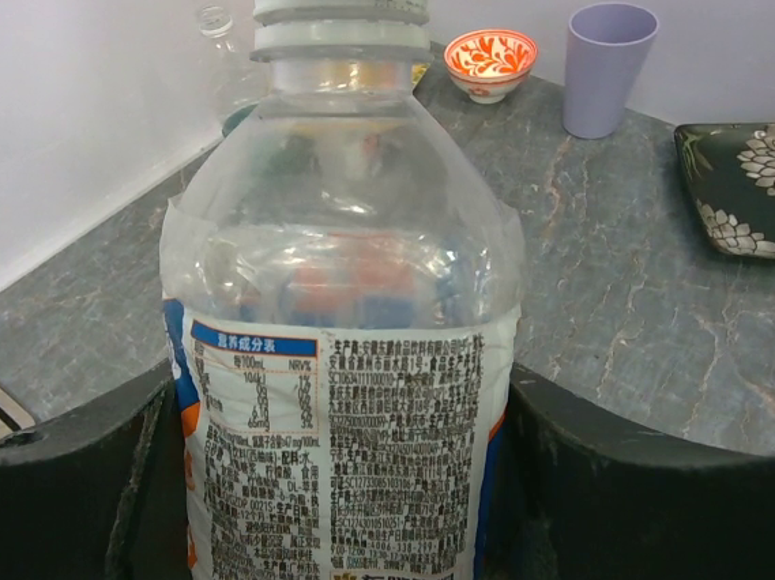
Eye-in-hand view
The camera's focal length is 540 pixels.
Would the horizontal pixel coordinate of the centre be larger than that of the lilac cup?
1: no 2: yes
=> 1
Splitting the photo down the middle, which half would be safe to throw away if the lilac cup is needed, right or left?
1: right 2: left
=> 2
